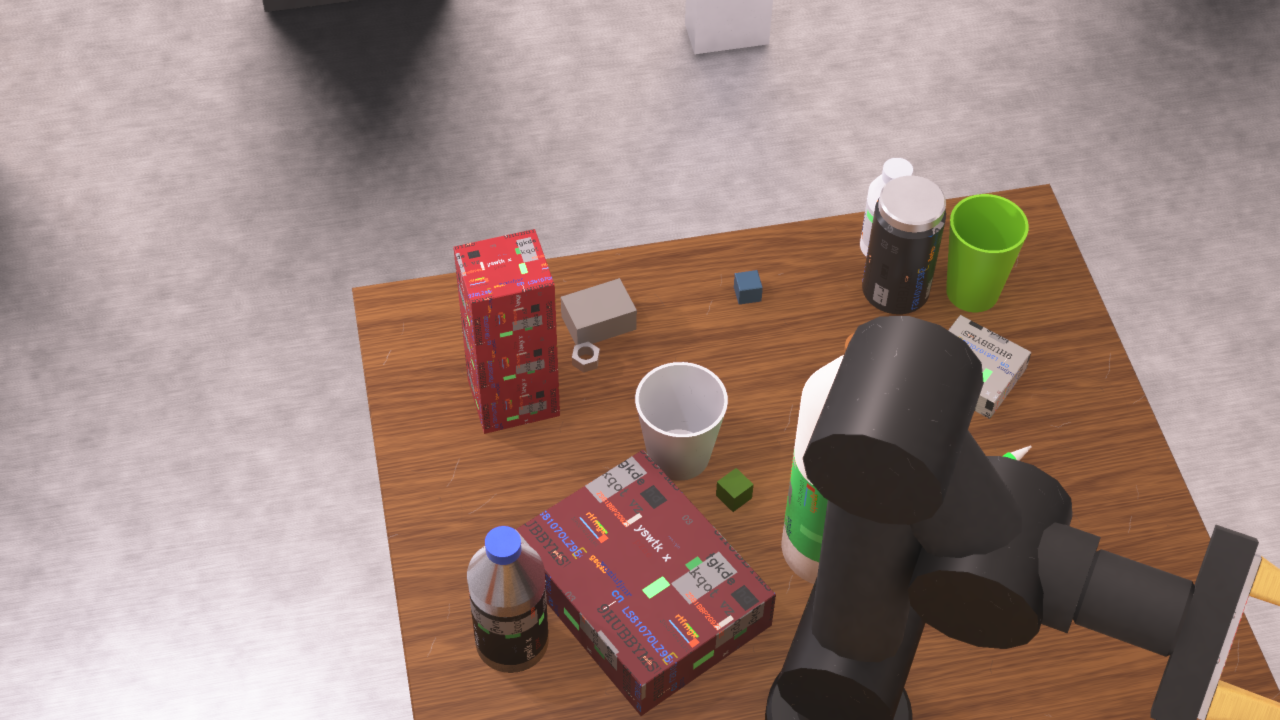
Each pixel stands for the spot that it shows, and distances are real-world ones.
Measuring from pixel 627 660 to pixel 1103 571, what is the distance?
1.509ft

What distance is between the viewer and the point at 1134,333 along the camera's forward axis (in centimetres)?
299.9

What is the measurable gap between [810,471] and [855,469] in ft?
0.115

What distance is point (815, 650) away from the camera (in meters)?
1.460

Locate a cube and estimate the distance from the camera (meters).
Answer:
[734,490], 1.746 meters

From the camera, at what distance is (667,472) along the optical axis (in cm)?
177.0

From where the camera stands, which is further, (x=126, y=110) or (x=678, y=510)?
(x=126, y=110)

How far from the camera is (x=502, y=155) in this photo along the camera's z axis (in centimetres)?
322.1

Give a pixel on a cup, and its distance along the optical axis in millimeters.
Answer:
[983,231], 1894 millimeters

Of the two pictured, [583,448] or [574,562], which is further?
[583,448]

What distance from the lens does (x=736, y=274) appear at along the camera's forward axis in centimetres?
190.5

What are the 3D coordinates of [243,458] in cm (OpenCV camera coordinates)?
(-60.9, 15.1, 283.5)

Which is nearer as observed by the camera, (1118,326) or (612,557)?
(612,557)

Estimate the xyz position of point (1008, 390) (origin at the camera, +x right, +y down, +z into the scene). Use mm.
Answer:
(367, 30, 1838)

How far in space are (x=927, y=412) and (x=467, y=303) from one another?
1.943 ft

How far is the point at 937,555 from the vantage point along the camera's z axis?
1.311 meters

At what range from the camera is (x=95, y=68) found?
333.9 centimetres

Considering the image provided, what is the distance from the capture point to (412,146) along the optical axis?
10.603ft

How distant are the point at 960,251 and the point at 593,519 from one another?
18.39 inches
